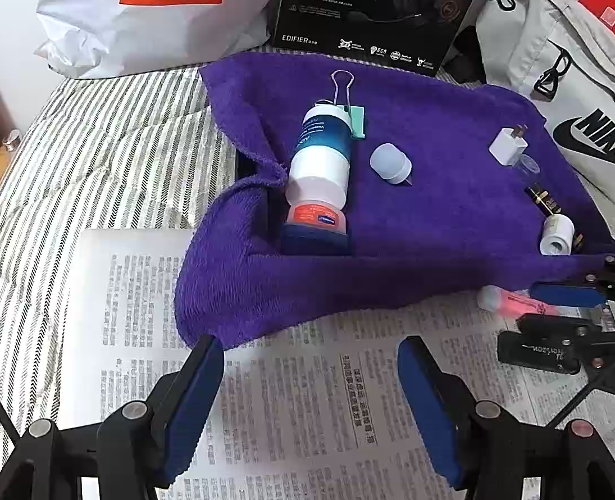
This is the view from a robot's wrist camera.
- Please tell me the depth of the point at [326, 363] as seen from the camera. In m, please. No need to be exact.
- Approximately 0.17 m
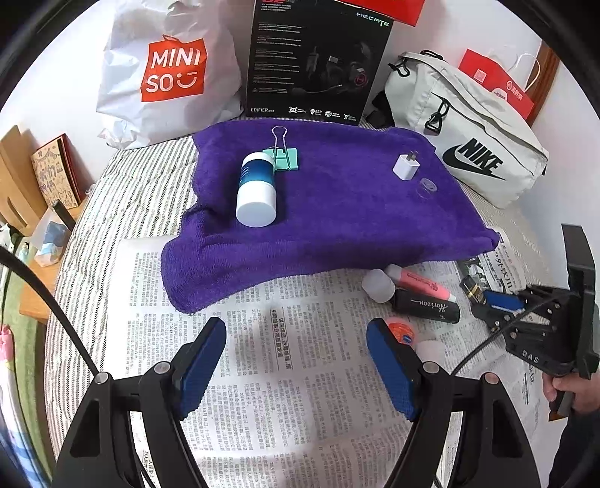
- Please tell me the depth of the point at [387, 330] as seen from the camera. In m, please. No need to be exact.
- Approximately 0.10 m
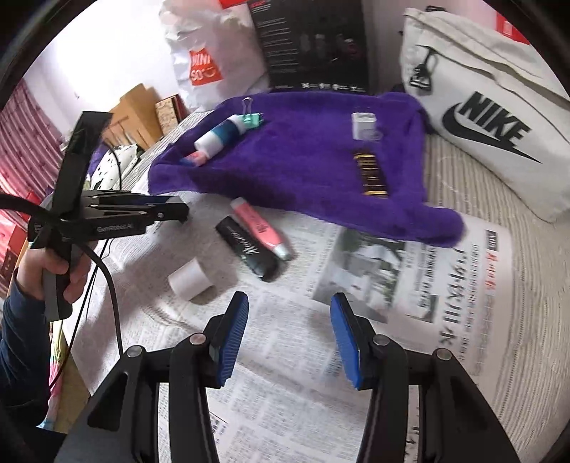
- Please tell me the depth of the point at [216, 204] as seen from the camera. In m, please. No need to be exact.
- Approximately 0.24 m
